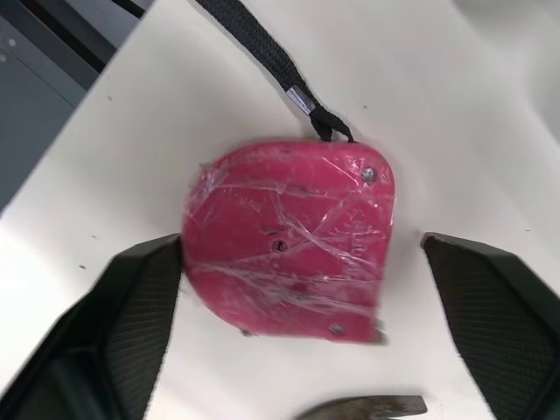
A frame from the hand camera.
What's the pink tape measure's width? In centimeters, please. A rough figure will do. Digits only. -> 5
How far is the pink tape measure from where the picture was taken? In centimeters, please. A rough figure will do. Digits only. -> 9
